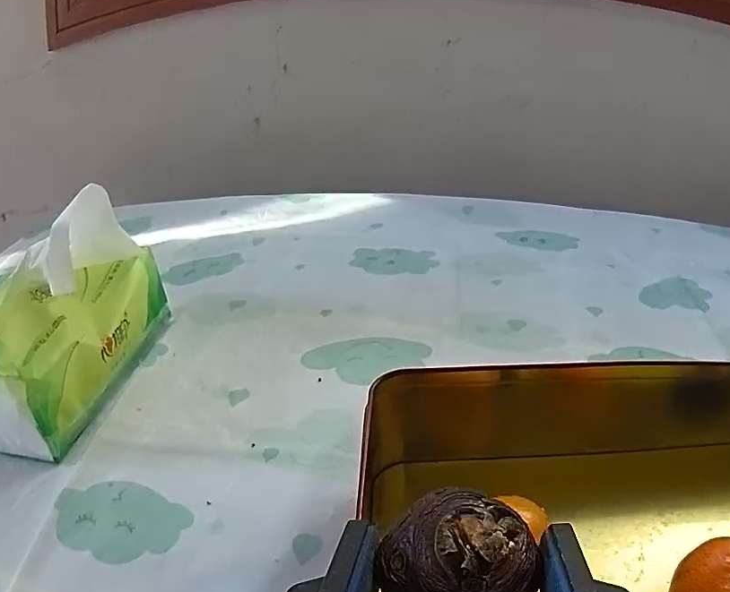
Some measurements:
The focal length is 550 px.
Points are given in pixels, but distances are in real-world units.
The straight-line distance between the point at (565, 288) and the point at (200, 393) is 24.3 cm.
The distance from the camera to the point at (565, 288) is 35.8 cm.
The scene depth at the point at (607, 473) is 20.7 cm.
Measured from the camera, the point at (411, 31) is 56.3 cm away.
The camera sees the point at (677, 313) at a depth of 32.5 cm.
